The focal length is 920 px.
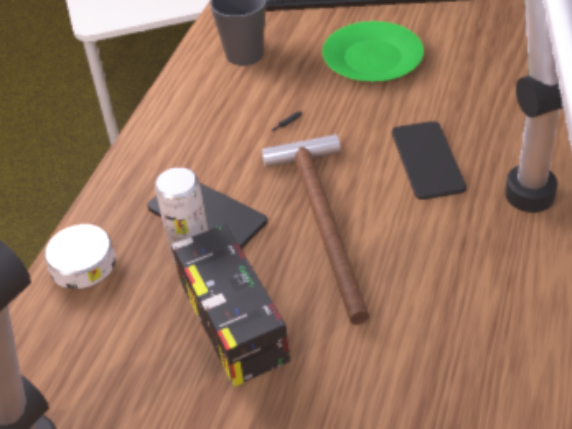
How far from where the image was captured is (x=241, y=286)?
1079mm

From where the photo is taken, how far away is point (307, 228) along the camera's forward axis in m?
1.23

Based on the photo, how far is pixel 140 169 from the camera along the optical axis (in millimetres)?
1339

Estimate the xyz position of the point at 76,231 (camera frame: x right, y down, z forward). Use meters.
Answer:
(-0.269, 0.021, 1.213)

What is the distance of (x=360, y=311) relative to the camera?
3.609 feet

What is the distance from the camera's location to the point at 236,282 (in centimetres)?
108.3

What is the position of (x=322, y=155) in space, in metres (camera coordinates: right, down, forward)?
(0.053, -0.085, 1.324)

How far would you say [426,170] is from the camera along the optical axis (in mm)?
1282

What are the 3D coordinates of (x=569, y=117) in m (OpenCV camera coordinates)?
(0.267, -0.091, 0.846)

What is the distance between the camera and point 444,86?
142.2cm

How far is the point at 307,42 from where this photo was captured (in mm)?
1529

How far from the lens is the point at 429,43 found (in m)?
1.50
